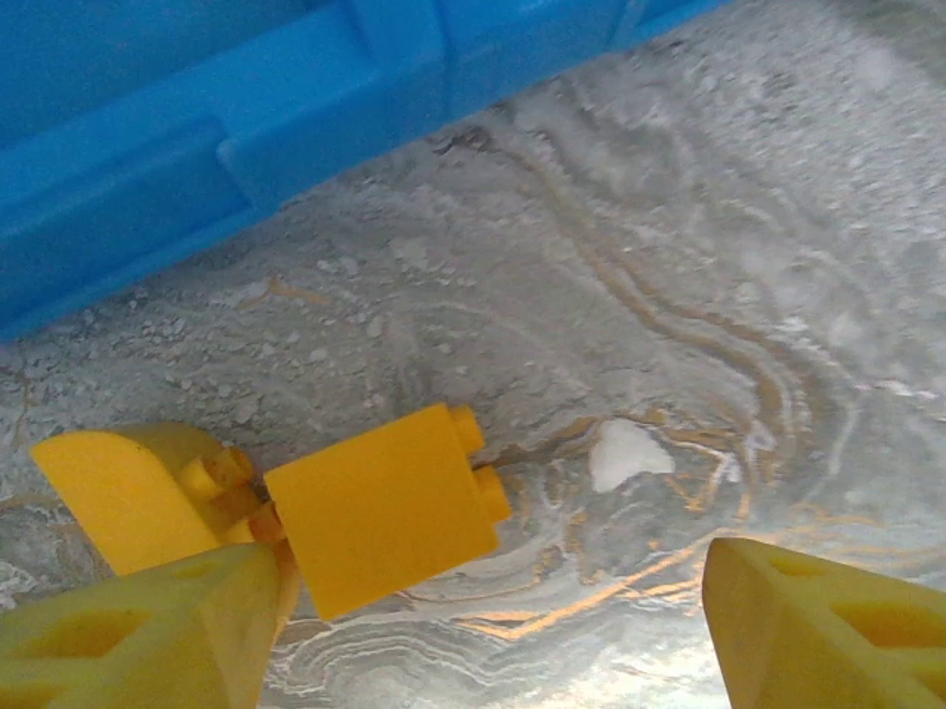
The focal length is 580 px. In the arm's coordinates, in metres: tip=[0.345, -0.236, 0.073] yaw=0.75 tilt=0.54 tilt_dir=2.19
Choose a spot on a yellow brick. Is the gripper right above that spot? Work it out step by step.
Yellow brick: at (382, 510)
Spot straight below the gripper: (479, 541)
Error right in the picture: about -0.020 m
Error up in the picture: about 0.006 m
Picture right, in the arm's axes = (cos(yaw), sin(yaw)) = (cos(0.75), sin(0.75)) = (0.732, 0.682)
Picture up, in the arm's axes = (-sin(yaw), cos(yaw)) = (-0.682, 0.732)
Move = error right * picture right + error up * picture up = -0.020 * (0.732, 0.682) + 0.006 * (-0.682, 0.732) = (-0.019, -0.009) m
Goal = tip + move = (0.345, -0.236) + (-0.019, -0.009) = (0.326, -0.245) m
Length of the move = sqrt((-0.019)^2 + (-0.009)^2) = 0.021 m
Lined up (within 0.02 m)? 0.021 >= 0.02, so no
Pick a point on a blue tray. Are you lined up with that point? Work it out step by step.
Blue tray: at (163, 121)
Spot straight below the gripper: (479, 541)
Error right in the picture: about -0.052 m
Error up in the picture: about 0.072 m
Picture right, in the arm's axes = (cos(yaw), sin(yaw)) = (cos(0.75), sin(0.75)) = (0.732, 0.682)
Picture up, in the arm's axes = (-sin(yaw), cos(yaw)) = (-0.682, 0.732)
Move = error right * picture right + error up * picture up = -0.052 * (0.732, 0.682) + 0.072 * (-0.682, 0.732) = (-0.087, 0.017) m
Goal = tip + move = (0.345, -0.236) + (-0.087, 0.017) = (0.258, -0.219) m
Length of the move = sqrt((-0.087)^2 + 0.017^2) = 0.089 m
Lined up (within 0.02 m)? 0.089 >= 0.02, so no
